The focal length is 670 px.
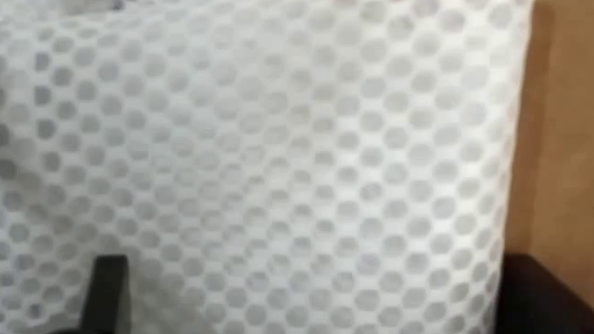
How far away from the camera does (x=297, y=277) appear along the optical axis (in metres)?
0.15

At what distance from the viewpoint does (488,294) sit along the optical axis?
0.15m

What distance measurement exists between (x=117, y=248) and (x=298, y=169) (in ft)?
0.15

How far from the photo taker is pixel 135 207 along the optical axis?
0.15m

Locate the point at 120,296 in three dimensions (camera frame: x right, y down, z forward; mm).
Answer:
(-36, 26, 132)

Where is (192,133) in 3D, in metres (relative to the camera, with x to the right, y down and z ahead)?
(-0.023, -0.007, 0.147)

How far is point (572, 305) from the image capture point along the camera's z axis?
142 mm

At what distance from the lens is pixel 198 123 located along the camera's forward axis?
0.15 m

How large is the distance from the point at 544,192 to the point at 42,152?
119mm

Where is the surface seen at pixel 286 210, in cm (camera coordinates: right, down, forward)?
(-0.3, 1.0, 14.9)

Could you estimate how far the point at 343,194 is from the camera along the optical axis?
0.15 m

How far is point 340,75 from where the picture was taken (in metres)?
0.14

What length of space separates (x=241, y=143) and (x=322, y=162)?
0.02 metres

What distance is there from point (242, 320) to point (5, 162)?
0.07 metres

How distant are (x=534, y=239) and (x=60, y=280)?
0.381 ft

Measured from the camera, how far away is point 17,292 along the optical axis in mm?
154

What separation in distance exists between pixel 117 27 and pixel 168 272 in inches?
2.23

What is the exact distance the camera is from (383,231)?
0.15 m
